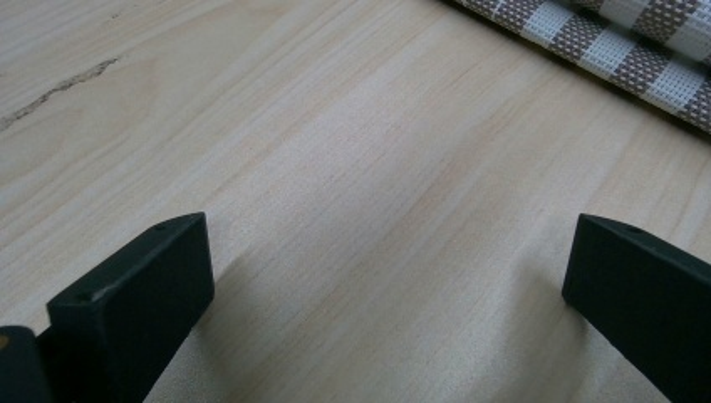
The camera's distance to pixel (56, 262) comes out to 0.101 meters.
The camera's distance to pixel (47, 321) comes out to 0.090 meters.
The camera's distance to pixel (81, 224) comes out to 0.106 meters.
The camera's distance to pixel (342, 378) comes out to 0.088 meters.
The camera's distance to pixel (163, 376) comes out to 0.087 meters.
The camera's distance to pixel (513, 266) comes out to 0.100 meters.
